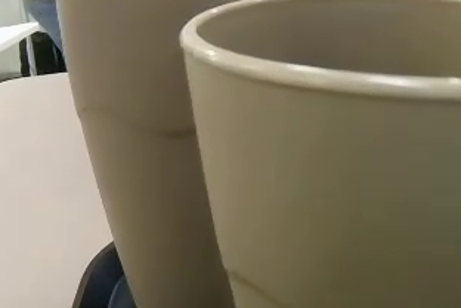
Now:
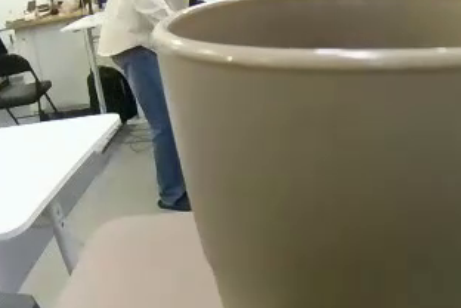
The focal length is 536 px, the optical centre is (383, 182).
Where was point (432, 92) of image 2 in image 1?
moved
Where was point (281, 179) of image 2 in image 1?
moved
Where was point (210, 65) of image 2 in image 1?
on the gripper
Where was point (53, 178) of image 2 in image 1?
out of view
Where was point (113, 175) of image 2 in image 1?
hidden
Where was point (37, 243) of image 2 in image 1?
out of view
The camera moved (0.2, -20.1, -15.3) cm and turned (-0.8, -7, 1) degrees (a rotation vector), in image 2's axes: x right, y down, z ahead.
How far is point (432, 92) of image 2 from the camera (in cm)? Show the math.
Match in image 1: it moved, so can't triangulate
Depth by eye ~ 6.4 cm
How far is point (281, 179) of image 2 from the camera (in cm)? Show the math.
Match in image 1: it moved, so can't triangulate
Depth by eye ~ 7.0 cm
